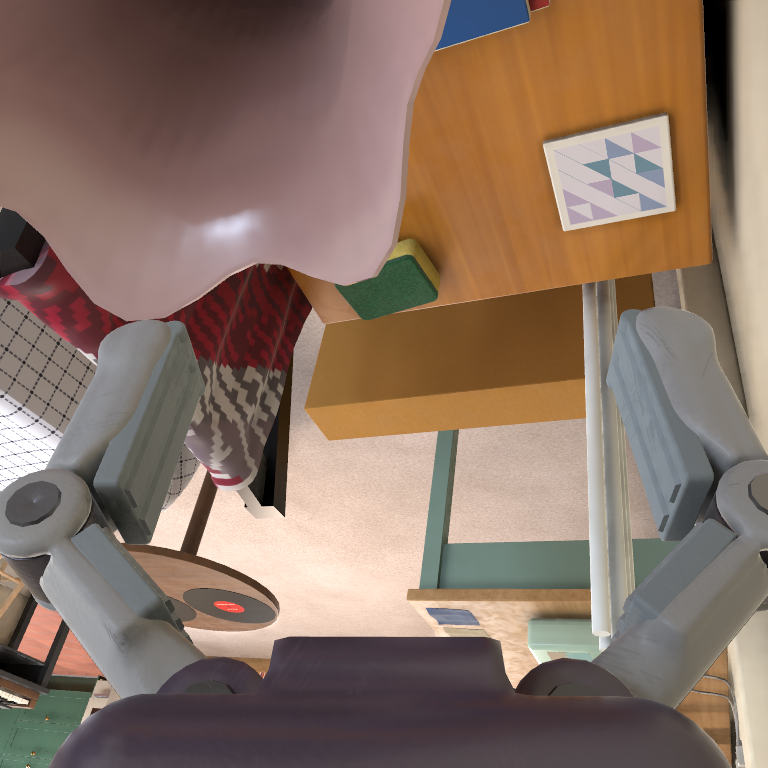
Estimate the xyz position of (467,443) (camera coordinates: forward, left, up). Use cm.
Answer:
(245.5, -29.0, -20.6)

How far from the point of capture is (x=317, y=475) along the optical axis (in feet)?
9.20

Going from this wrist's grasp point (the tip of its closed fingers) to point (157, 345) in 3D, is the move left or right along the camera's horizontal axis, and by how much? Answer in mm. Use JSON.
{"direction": "left", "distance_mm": 38}

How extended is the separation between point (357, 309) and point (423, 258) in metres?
0.10

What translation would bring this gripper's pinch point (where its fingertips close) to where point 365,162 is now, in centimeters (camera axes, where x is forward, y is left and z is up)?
(16.4, 1.0, 8.3)

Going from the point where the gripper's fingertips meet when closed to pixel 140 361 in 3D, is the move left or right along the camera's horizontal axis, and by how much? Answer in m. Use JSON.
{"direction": "left", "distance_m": 0.040}

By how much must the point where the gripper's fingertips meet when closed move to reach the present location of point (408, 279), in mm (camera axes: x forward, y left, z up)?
(596, -22, 99)

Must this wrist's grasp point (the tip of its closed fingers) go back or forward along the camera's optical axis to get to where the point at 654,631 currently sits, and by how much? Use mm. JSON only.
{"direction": "back", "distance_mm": 44}

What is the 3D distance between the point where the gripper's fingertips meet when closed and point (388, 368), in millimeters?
1045

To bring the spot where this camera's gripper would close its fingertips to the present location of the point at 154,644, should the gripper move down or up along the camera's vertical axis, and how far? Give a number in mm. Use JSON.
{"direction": "down", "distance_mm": 35}

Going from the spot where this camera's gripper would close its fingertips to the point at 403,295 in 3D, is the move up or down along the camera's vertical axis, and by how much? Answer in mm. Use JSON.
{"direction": "up", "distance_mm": 86}

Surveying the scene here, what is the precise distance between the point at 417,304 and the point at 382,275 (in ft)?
0.17

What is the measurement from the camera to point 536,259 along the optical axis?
2.336 feet

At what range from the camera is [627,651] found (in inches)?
3.00

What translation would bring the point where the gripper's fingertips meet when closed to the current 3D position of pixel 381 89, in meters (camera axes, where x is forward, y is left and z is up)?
(0.144, 0.004, 0.104)

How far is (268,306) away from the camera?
803mm

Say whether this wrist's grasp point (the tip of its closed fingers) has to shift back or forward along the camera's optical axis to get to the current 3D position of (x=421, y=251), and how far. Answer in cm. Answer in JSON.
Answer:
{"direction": "forward", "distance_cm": 59.7}

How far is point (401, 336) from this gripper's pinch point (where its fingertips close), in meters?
1.08

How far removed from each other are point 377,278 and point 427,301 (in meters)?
0.06

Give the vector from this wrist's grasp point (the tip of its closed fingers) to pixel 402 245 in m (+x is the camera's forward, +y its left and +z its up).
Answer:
(0.590, -0.016, 0.133)
